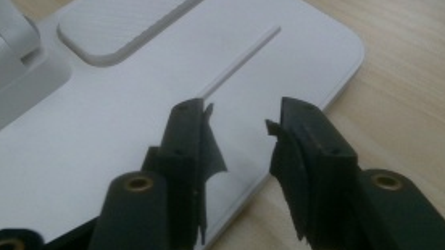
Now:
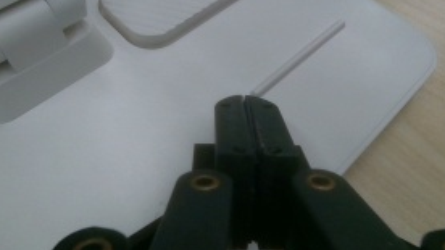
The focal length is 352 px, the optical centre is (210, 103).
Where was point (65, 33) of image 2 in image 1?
[23, 61]
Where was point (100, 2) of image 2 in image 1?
[58, 28]
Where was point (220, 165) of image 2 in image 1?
[159, 167]
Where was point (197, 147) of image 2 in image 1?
[150, 150]
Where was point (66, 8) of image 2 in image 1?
[21, 40]
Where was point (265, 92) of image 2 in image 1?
[209, 95]
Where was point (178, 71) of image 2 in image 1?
[130, 85]
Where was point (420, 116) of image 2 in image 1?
[354, 105]
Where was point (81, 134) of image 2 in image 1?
[45, 148]
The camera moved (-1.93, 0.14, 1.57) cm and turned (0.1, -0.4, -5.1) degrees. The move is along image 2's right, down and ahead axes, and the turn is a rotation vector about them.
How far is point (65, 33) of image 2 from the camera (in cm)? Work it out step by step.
In image 1: (23, 61)
Lens distortion: small
Corrected for the turn = (23, 61) rotated by (-0.1, 0.4, 5.1) degrees = (31, 45)
Shift in x = 31 − 65 = -34 px
Pixels from centre = 31 − 210 = -179 px
Depth = (focal length × move right − pixels from centre × move ahead) ÷ shift = (352 × (-1.93) − (-179) × 1.57) ÷ (-34) = (-679.36 − (-281.03)) ÷ (-34) = -398.33 ÷ (-34) = 11.7 cm
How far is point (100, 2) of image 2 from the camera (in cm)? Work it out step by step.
In image 1: (58, 28)
Lens distortion: small
Corrected for the turn = (58, 28) rotated by (-0.1, 0.4, 5.1) degrees = (68, 16)
Shift in x = 68 − 100 = -32 px
Pixels from centre = 68 − 210 = -142 px
Depth = (focal length × move right − pixels from centre × move ahead) ÷ shift = (352 × (-1.93) − (-142) × 1.57) ÷ (-32) = (-679.36 − (-222.94)) ÷ (-32) = -456.42 ÷ (-32) = 14.3 cm
